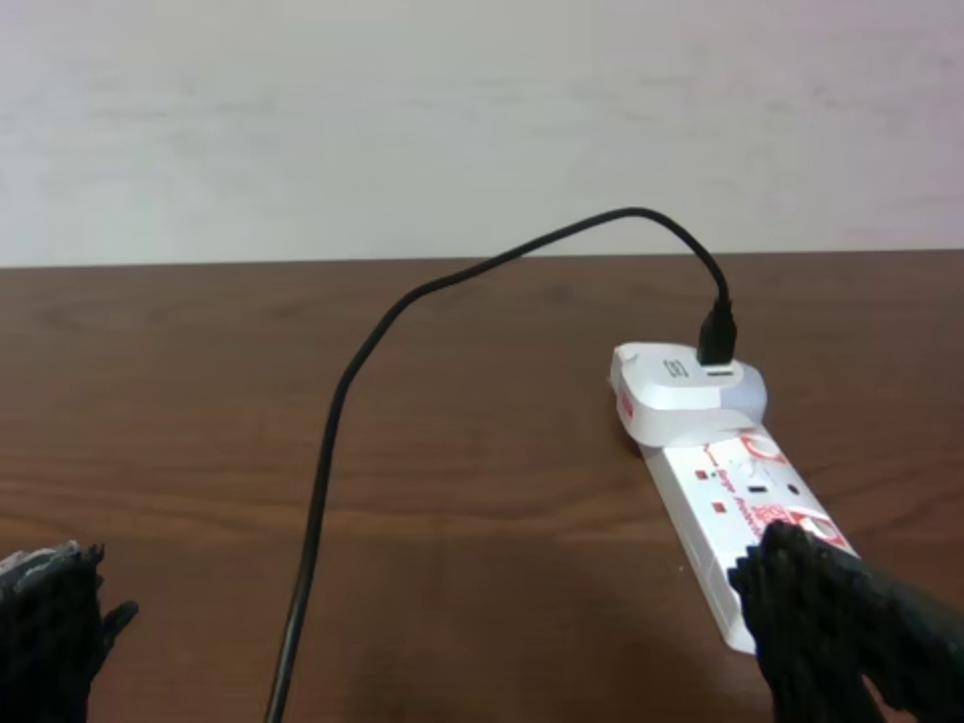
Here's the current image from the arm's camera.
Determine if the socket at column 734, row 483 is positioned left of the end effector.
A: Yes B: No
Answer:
B: No
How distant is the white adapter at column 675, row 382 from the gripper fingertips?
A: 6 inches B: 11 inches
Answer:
B: 11 inches
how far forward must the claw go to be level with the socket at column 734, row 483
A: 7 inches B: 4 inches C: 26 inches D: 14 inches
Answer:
A: 7 inches
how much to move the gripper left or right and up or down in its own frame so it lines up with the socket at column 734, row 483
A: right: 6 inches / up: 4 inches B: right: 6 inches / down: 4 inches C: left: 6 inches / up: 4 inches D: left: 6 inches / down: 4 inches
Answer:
B: right: 6 inches / down: 4 inches
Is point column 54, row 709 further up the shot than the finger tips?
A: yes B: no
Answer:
B: no
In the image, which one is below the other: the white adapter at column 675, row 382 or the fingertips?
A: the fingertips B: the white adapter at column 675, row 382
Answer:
A: the fingertips
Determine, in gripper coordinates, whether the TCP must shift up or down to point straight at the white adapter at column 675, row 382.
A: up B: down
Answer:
B: down
